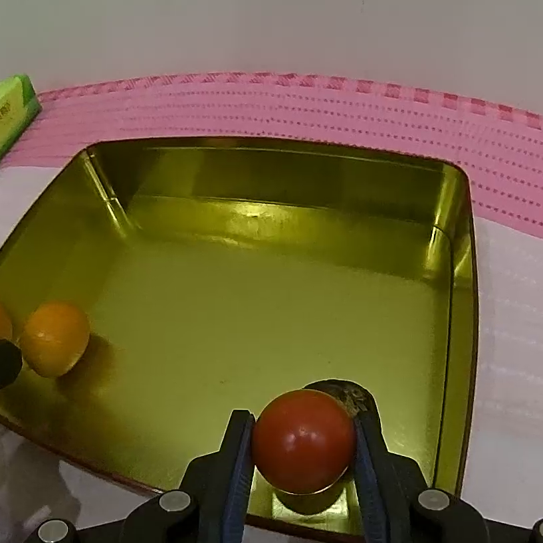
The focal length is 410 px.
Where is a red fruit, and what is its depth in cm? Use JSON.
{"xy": [304, 442], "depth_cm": 10.0}
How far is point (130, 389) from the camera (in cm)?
18.8
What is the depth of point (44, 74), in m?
0.393
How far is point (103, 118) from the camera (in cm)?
34.2
